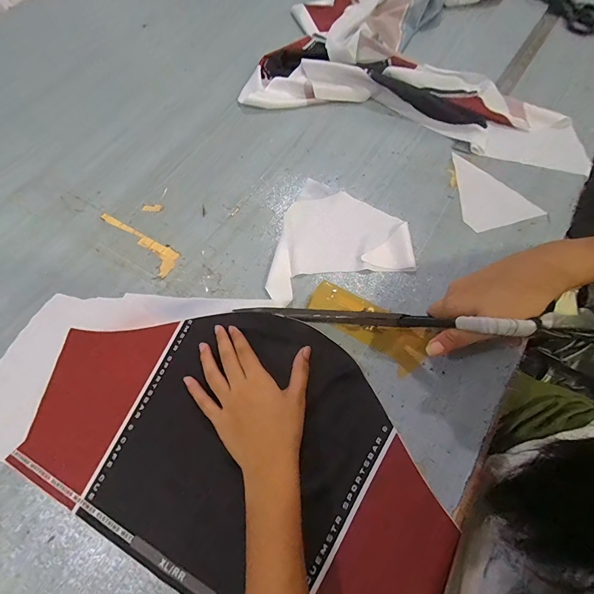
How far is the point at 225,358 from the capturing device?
34.9 cm

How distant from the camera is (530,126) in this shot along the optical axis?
502 millimetres

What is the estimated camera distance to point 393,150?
51.0 centimetres

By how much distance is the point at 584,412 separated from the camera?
43.5cm

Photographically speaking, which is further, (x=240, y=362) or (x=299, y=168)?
(x=299, y=168)

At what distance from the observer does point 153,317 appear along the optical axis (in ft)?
1.32

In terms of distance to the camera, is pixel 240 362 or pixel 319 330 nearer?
pixel 240 362

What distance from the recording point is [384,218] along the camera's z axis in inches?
17.61

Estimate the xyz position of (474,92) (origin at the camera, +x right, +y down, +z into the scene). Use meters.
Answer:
(0.287, -0.330, 0.544)

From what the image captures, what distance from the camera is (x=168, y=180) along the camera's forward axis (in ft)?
1.64

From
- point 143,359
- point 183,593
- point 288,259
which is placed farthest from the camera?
point 288,259

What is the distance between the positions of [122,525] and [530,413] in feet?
1.57

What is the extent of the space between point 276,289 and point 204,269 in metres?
0.10

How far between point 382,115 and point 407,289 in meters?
0.33

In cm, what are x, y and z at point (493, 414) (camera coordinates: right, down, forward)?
(18.9, 11.3, 32.4)

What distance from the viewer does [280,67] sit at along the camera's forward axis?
591 mm

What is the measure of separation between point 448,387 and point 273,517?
20.4cm

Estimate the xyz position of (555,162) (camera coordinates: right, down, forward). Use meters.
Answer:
(0.362, -0.189, 0.473)

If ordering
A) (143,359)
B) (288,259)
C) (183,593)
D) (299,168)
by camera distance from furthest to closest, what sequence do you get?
1. (299,168)
2. (288,259)
3. (143,359)
4. (183,593)

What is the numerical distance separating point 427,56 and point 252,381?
0.79 m

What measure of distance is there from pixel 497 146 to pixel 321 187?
0.27 m

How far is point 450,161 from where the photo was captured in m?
0.49
